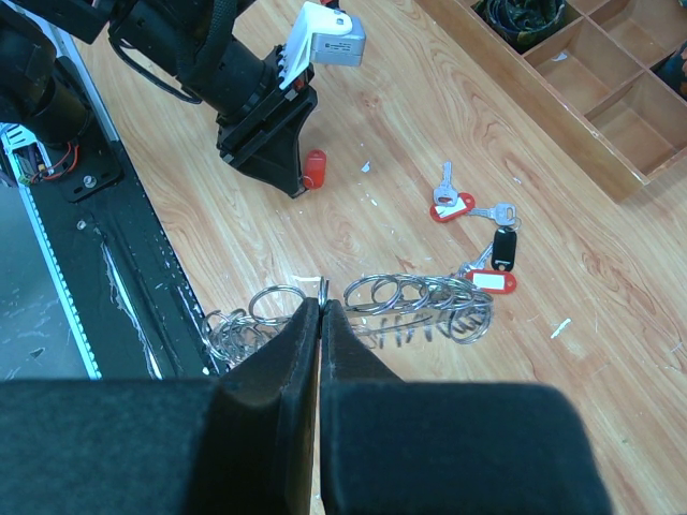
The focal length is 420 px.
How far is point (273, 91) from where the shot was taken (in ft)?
1.072

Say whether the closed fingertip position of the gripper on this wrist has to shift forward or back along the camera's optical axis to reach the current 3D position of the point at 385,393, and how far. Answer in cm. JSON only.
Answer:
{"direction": "back", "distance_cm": 11.6}

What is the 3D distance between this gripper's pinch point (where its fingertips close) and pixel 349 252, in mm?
285

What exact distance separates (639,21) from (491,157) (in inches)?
9.29

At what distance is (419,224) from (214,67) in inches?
9.53

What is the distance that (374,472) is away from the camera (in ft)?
0.096

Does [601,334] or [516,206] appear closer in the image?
[601,334]

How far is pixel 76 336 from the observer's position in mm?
432

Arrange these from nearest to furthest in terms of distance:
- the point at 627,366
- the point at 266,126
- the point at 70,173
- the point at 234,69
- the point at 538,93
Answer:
the point at 234,69 < the point at 266,126 < the point at 627,366 < the point at 538,93 < the point at 70,173

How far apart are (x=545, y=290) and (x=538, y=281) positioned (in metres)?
0.011

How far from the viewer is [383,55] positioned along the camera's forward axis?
49.4cm

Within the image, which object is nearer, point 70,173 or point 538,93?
point 538,93

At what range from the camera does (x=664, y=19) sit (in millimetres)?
444

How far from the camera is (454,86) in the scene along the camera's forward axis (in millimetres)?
475

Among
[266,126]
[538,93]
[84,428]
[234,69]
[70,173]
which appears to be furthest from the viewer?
[70,173]

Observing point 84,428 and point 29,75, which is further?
point 29,75

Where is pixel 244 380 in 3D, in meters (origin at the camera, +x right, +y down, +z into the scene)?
(-0.018, 0.023, 0.077)

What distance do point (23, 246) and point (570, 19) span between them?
0.649 metres

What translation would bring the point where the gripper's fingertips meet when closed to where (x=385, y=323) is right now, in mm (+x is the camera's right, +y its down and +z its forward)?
(51, 48, 263)

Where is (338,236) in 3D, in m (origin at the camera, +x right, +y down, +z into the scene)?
(-0.002, -0.019, 0.439)

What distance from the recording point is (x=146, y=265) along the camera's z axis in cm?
44.9

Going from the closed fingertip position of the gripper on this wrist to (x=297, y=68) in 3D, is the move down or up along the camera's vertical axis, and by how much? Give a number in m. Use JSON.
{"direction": "up", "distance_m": 0.162}

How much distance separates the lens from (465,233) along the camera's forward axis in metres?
0.428

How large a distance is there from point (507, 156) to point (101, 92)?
1.614 feet

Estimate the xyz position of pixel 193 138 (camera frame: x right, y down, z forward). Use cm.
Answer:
(-17.1, -13.5, 48.6)

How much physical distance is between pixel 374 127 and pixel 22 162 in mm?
422

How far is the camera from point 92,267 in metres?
0.450
